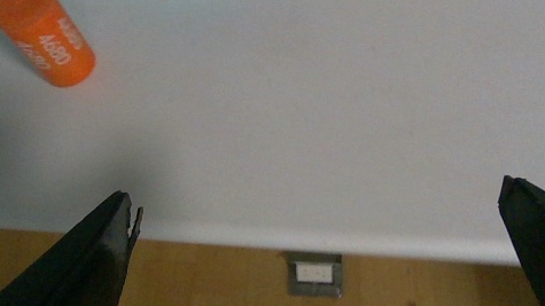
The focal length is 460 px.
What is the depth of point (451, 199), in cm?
31.1
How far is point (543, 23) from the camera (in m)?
0.38
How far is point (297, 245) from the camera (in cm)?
30.5
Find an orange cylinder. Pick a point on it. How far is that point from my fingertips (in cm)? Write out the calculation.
Where the fingertips would meet: at (295, 195), depth ≈ 10.0 cm
Orange cylinder: at (28, 13), depth ≈ 33.0 cm
Ahead = object depth − fingertip depth = 33.0 − 10.0 = 23.0 cm
Right of the fingertips ≈ -17.6 cm
Down from the fingertips ≈ -8.0 cm
Total distance = √(ahead² + right² + down²) = √(23.0² + (-17.6)² + (-8.0)²) = 30.0 cm
